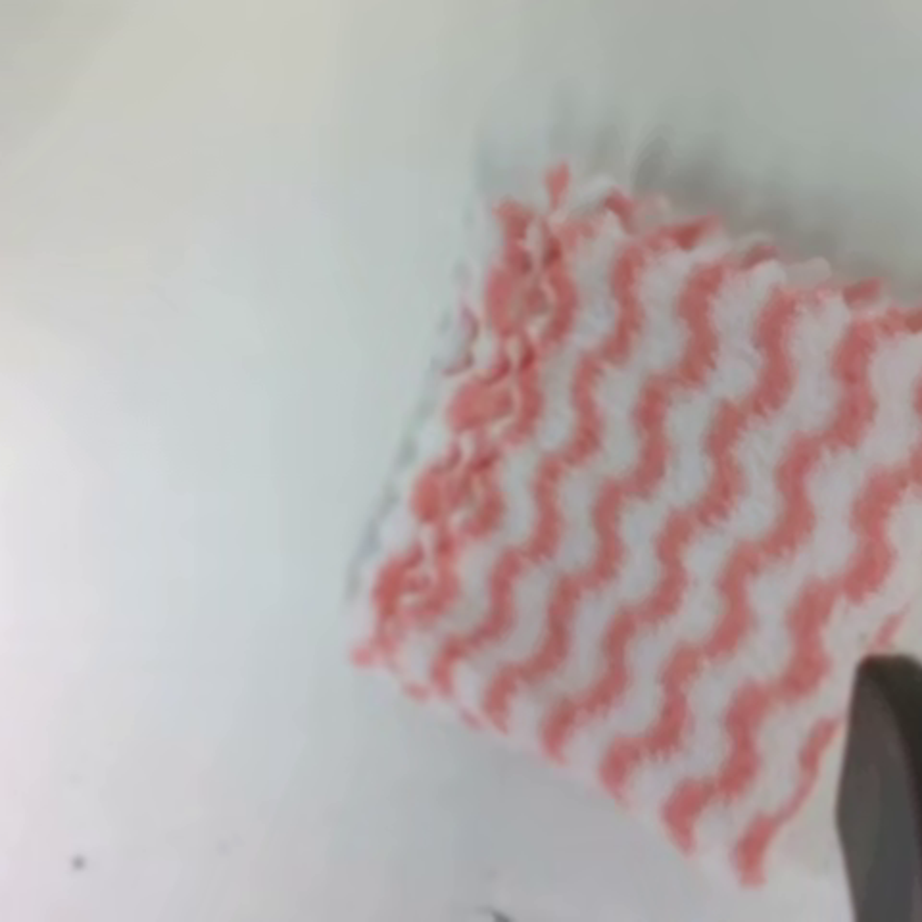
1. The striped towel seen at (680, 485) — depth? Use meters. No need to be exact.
Approximately 0.23 m.
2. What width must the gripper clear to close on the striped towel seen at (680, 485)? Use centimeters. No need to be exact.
I'd estimate 11 cm.
